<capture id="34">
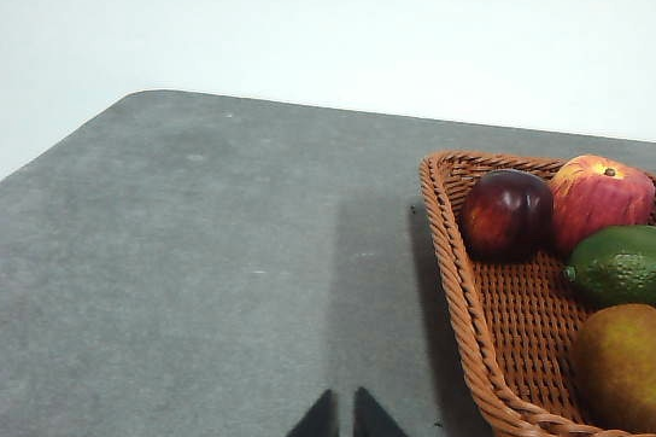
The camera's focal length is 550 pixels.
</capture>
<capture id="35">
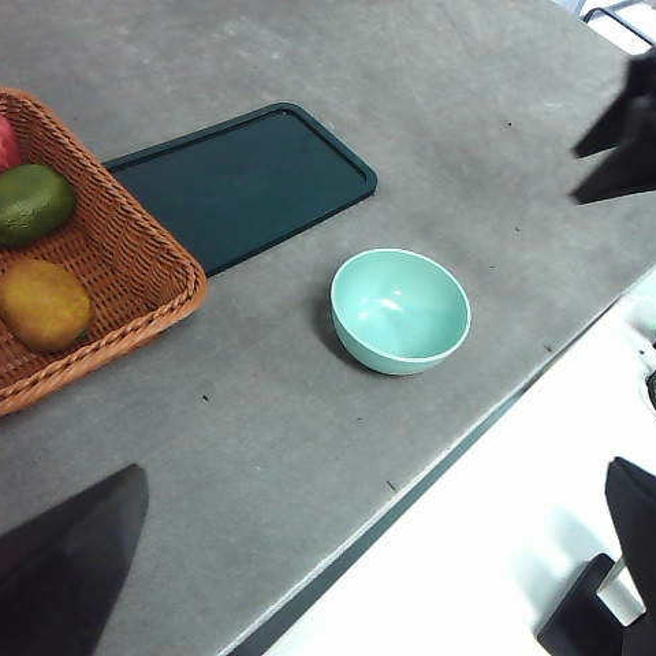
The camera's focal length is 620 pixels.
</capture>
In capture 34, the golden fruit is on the right.
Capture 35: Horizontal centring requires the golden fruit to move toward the right.
